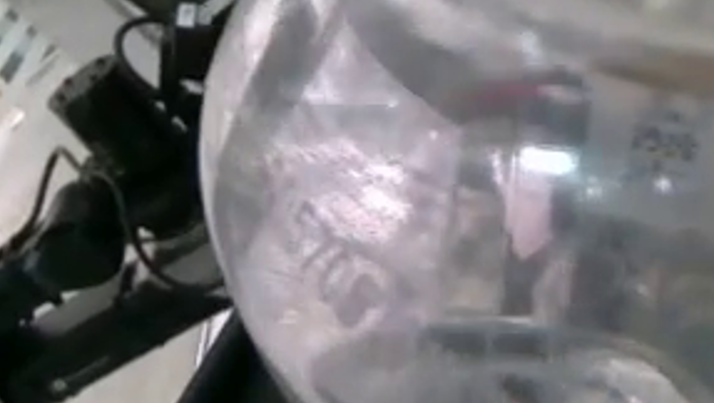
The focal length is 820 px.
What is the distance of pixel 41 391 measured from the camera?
1.797 ft

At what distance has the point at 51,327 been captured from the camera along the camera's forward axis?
21.30 inches

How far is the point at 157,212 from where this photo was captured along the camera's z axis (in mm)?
522

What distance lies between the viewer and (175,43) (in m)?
0.491

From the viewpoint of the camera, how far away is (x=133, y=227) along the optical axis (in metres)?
0.522

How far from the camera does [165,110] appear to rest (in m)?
0.503

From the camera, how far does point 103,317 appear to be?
544 mm

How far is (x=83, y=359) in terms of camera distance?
0.548 meters
